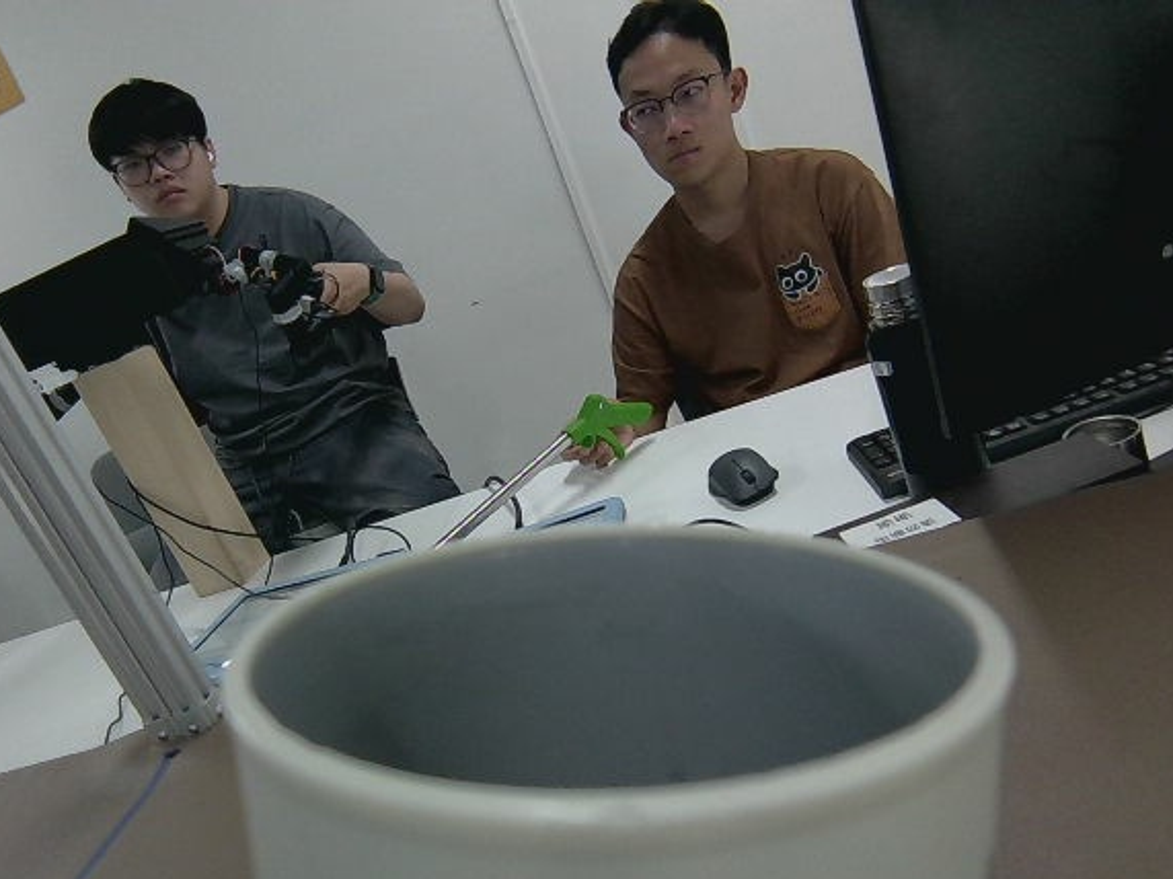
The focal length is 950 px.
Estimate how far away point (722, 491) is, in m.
1.074
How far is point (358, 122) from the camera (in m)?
2.459
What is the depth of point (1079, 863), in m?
0.380
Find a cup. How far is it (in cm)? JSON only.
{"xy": [635, 824], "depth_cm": 7.6}
